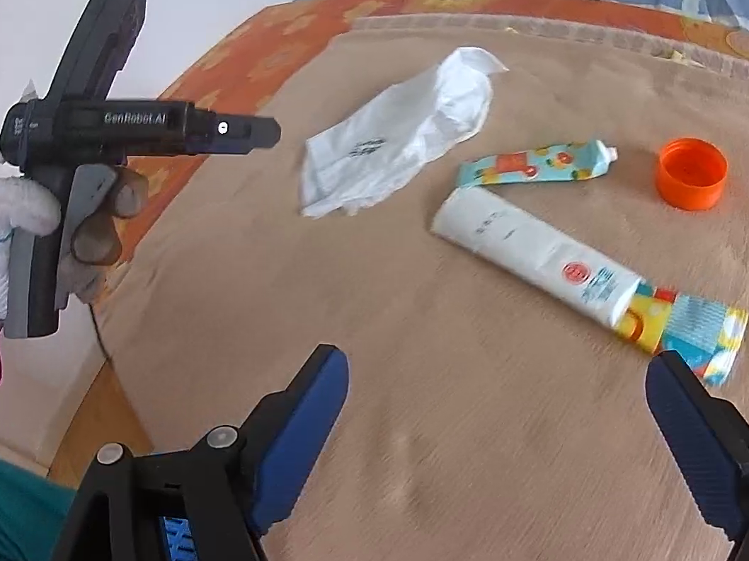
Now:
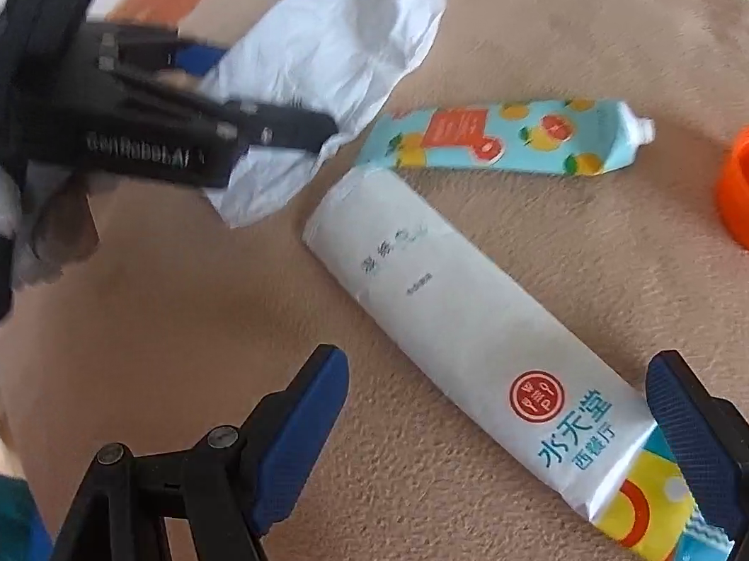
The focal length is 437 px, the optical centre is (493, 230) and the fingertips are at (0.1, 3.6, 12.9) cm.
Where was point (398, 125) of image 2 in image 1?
[477, 164]
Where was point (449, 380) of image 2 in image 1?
[531, 274]
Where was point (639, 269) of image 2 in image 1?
[617, 221]
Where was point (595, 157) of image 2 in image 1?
[587, 170]
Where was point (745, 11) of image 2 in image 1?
[678, 72]
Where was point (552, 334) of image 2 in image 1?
[579, 248]
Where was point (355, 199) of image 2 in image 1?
[463, 202]
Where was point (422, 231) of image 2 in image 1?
[505, 211]
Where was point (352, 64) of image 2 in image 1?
[440, 131]
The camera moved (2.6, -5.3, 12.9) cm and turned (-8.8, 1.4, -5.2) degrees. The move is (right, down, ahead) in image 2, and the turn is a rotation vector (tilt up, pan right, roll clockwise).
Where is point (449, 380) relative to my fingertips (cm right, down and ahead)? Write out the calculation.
Same point in image 1: (531, 274)
Lens distortion: small
Corrected for the turn = (531, 274) rotated by (8.8, -1.4, 5.2) degrees = (519, 210)
Disparity in y = 210 - 380 = -170 px
Pixels from centre = 210 - 230 = -20 px
Depth = (focal length × move down - pixels from centre × move ahead) / disparity = (437 × (-5.3) - (-20) × 12.9) / (-170) = (-2316.1 - (-258)) / (-170) = -2058.1 / (-170) = 12.1 cm
Right of the camera ≈ -1.3 cm
Down from the camera ≈ 4.4 cm
Offset = (right, down, depth) - fingertips = (-1.3, 4.4, 12.1) - (0.1, 3.6, 12.9) = (-1.4, 0.8, -0.8) cm
Between the fingers? yes
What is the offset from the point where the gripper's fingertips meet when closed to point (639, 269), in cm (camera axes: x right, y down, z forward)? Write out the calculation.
Same point in image 1: (617, 221)
Lens distortion: small
Corrected for the turn = (617, 221) rotated by (8.8, -1.4, 5.2) degrees = (610, 164)
Disparity in y = 164 - 269 = -105 px
Pixels from centre = 164 - 230 = -66 px
Depth = (focal length × move down - pixels from centre × move ahead) / disparity = (437 × (-5.3) - (-66) × 12.9) / (-105) = (-2316.1 - (-851.4)) / (-105) = -1464.7 / (-105) = 13.9 cm
Right of the camera ≈ 4.9 cm
Down from the camera ≈ 1.3 cm
Offset = (right, down, depth) - fingertips = (4.9, 1.3, 13.9) - (0.1, 3.6, 12.9) = (4.8, -2.3, 1.0) cm
Between the fingers? no
